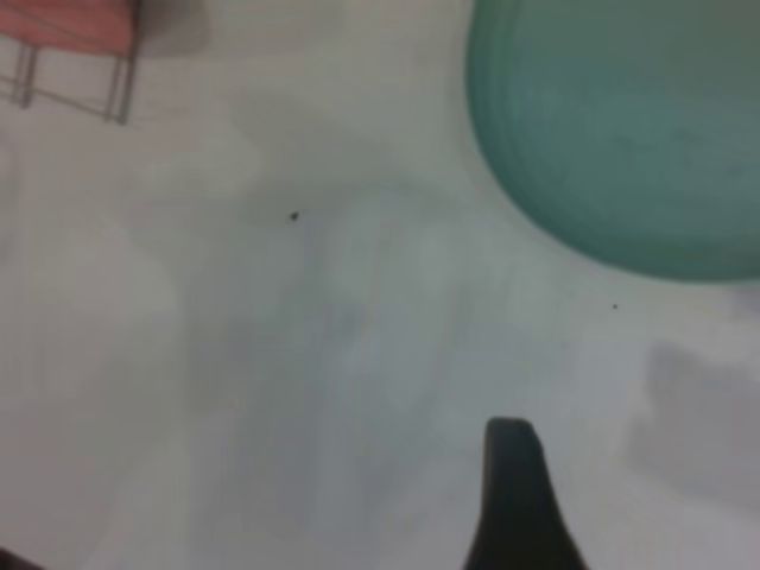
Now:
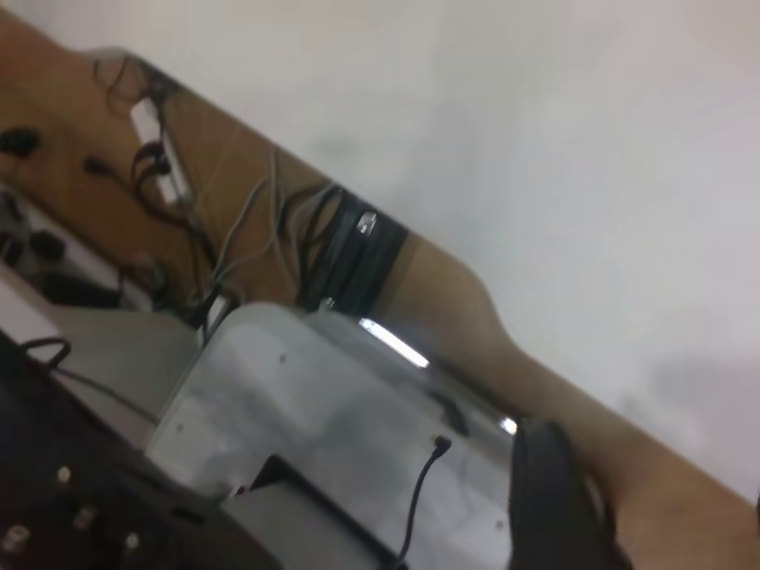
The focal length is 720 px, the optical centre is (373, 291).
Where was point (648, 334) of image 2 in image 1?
out of view
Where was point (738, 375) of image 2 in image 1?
out of view
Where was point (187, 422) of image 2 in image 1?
out of view
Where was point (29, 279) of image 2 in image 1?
out of view
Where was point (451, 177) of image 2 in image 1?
out of view
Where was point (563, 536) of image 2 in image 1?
on the gripper
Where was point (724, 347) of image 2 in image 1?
out of view
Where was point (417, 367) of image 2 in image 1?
out of view
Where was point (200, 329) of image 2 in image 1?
out of view
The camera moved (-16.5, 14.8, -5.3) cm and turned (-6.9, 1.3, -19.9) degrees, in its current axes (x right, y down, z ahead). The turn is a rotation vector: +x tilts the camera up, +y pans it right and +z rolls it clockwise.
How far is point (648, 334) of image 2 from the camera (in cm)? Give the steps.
Same point in image 1: out of view, so can't triangulate
Depth by eye ≈ 41.2 cm
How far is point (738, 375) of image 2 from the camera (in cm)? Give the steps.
Same point in image 1: out of view, so can't triangulate
Depth by eye ≈ 39.5 cm
